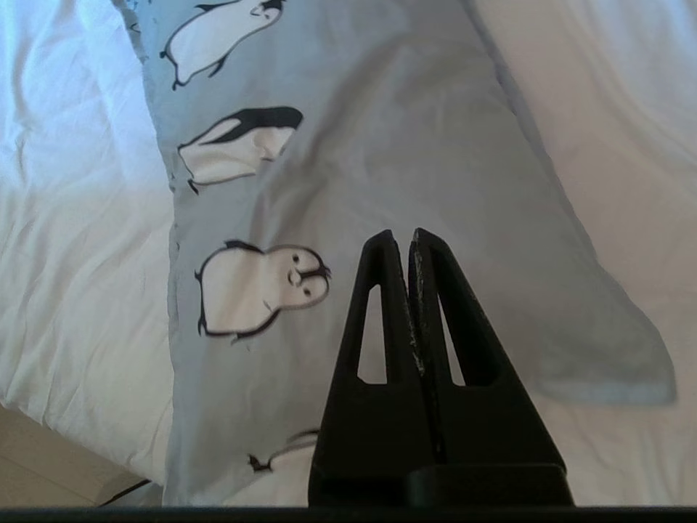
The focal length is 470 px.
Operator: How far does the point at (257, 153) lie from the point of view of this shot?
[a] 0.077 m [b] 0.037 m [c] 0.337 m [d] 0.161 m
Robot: [c] 0.337 m
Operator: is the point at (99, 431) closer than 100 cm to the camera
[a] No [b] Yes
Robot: [b] Yes
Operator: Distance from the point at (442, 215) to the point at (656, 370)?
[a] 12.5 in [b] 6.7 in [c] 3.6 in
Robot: [b] 6.7 in
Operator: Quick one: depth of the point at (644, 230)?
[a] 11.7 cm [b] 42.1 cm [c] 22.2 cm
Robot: [b] 42.1 cm
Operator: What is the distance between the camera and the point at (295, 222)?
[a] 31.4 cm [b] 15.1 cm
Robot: [a] 31.4 cm
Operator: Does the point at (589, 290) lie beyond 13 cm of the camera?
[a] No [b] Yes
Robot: [b] Yes
